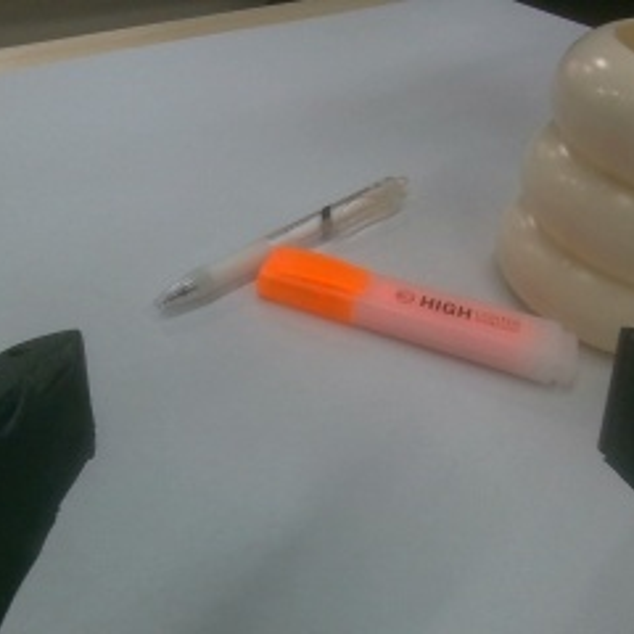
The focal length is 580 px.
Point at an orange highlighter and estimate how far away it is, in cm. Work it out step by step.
Pixel: (521, 344)
Opposite edges: (264, 266), (578, 361)
Size in the image = sqrt((578 - 264)^2 + (361 - 266)^2) = 328 px
Physical size ≈ 12.1 cm
Distance from the camera = focal length * physical size / size in the image = 580 * 12.1 / 328 = 21.4 cm
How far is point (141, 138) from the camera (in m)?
0.32
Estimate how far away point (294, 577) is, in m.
0.15
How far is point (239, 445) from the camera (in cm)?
18.3
